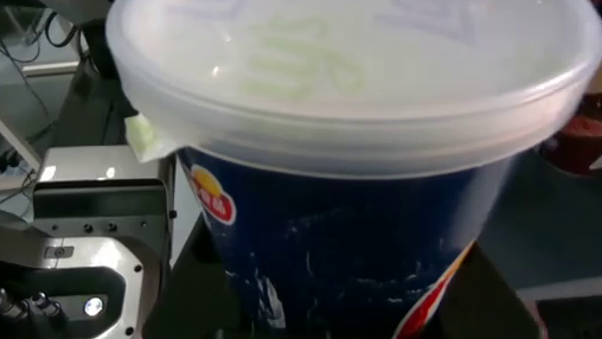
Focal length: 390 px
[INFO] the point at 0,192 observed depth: 147 cm.
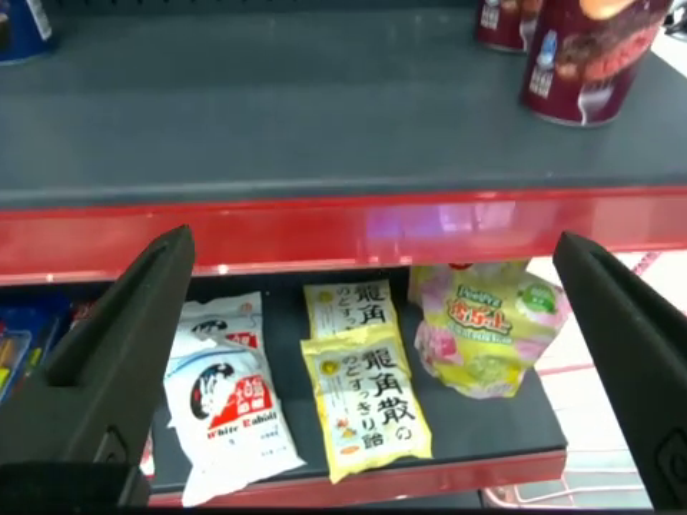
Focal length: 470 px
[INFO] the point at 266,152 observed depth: 27 cm.
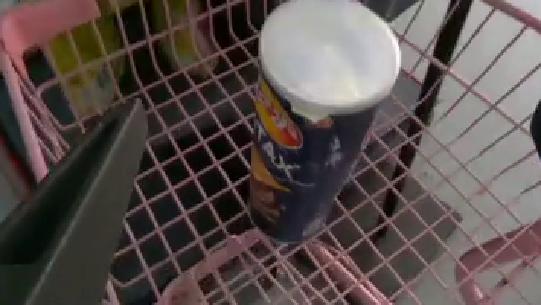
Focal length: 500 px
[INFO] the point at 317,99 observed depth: 24 cm.
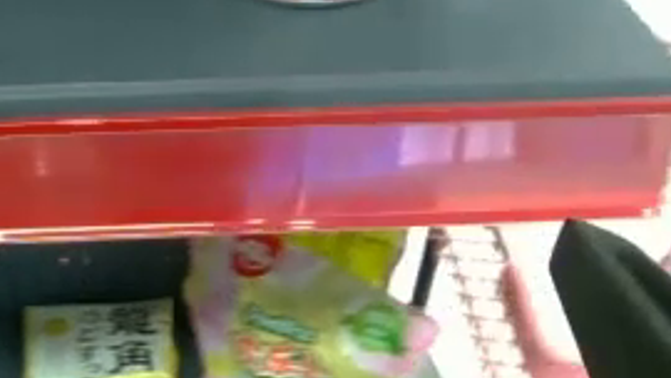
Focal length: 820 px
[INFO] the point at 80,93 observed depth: 25 cm.
